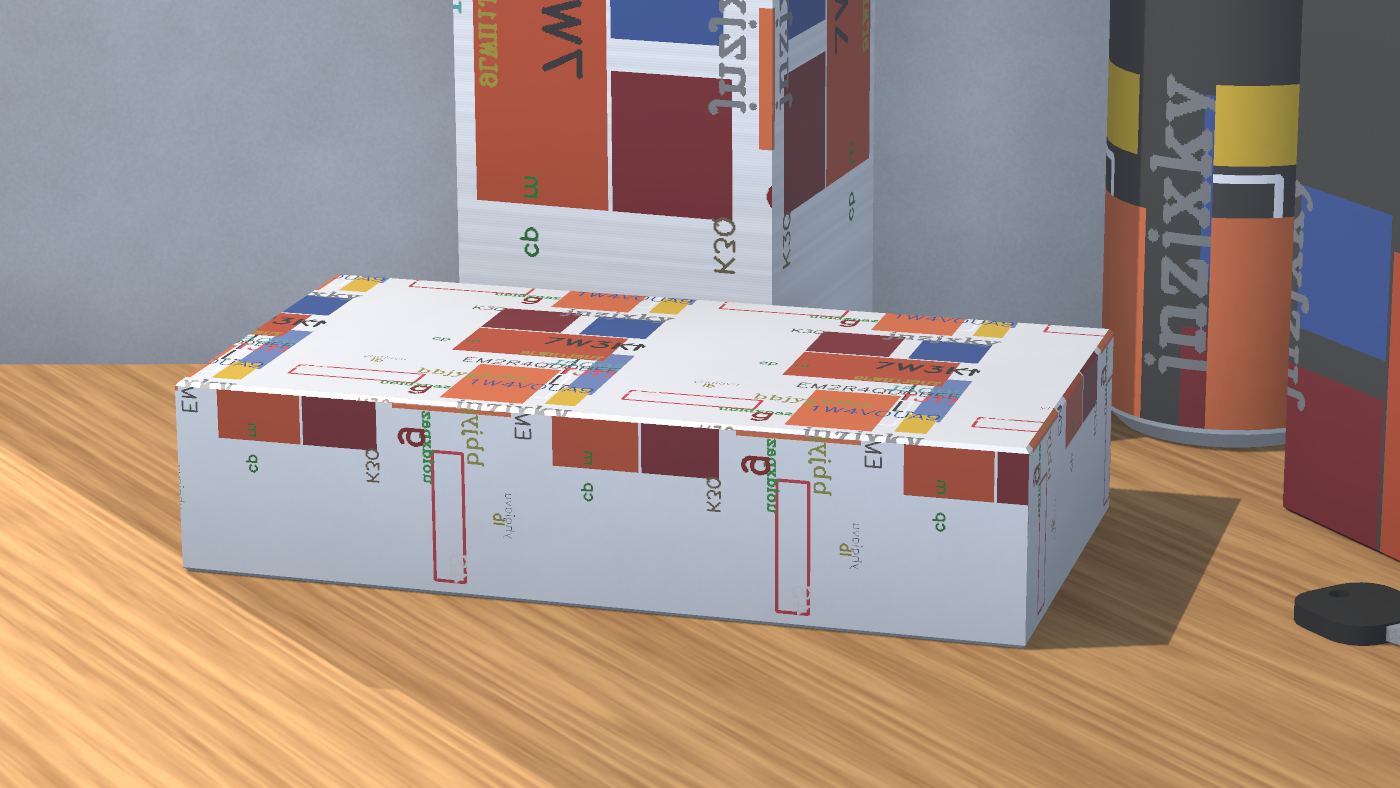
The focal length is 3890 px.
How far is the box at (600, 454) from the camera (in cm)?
75.0
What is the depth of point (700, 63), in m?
0.768
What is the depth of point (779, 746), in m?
0.648
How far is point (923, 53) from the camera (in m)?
0.850
